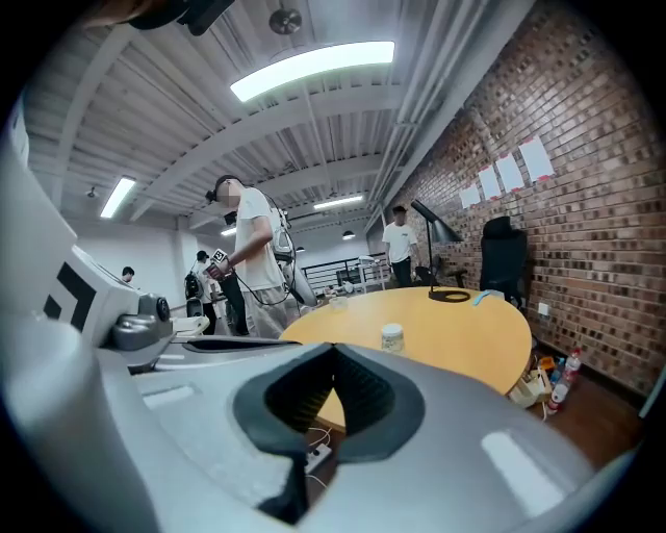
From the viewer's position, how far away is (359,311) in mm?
828

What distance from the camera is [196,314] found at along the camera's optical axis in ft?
6.828

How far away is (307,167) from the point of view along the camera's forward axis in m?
2.990

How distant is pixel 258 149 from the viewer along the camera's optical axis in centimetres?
212.5

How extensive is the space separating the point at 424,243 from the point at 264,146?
3426 mm

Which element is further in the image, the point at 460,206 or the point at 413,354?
the point at 460,206

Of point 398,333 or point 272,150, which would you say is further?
point 272,150

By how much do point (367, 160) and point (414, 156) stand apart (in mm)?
971

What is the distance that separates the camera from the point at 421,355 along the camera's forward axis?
14.47 inches

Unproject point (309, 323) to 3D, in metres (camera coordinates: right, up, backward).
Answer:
(-0.129, -0.294, -0.775)

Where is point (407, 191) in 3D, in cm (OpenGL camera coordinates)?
(163.1, 168.5, -314.1)

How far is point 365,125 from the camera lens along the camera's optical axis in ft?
6.596

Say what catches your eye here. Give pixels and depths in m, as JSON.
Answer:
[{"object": "cup", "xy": [390, 337], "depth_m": 0.358}]

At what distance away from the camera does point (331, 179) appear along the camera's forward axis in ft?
9.932

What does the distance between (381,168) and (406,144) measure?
2.427ft

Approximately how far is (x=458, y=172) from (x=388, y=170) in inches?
67.38

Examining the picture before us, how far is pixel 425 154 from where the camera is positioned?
2044 millimetres
